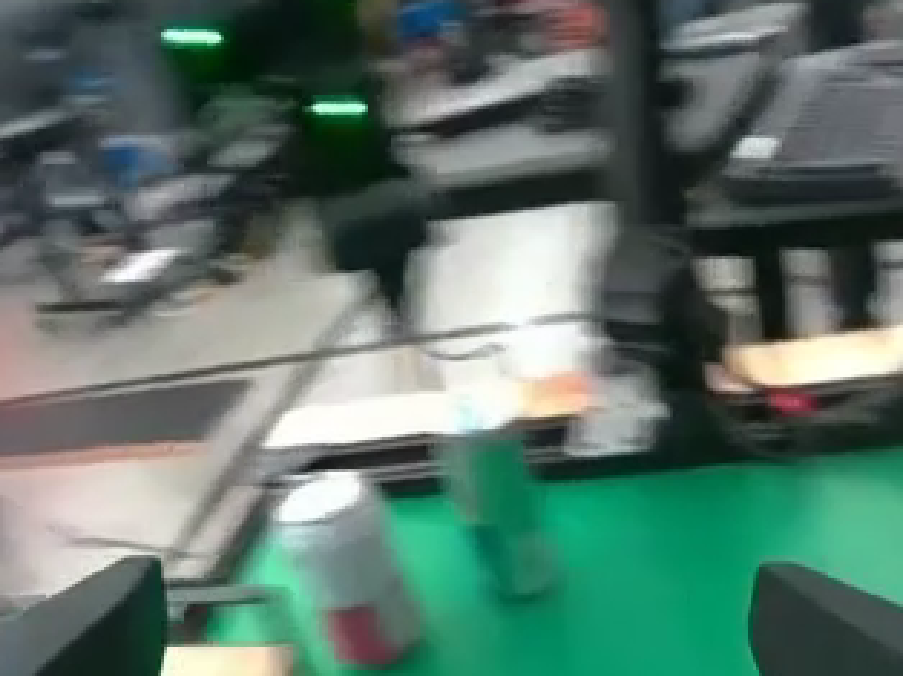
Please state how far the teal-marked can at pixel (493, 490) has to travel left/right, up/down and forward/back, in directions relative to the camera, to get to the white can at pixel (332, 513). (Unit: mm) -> left 99 / down 12 / back 23
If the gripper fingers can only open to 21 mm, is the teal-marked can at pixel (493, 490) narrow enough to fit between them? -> No.
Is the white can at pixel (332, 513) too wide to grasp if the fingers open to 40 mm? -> Yes.
